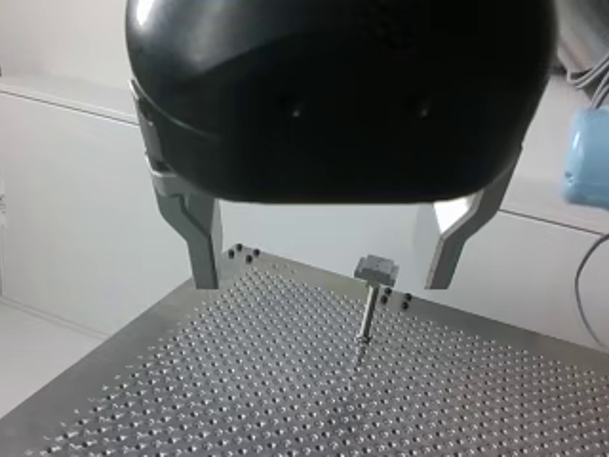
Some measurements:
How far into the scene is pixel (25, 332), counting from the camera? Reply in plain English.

Estimated at 171cm.

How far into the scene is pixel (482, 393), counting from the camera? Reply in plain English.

Estimated at 65cm.

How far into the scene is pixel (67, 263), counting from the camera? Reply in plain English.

Estimated at 168cm.

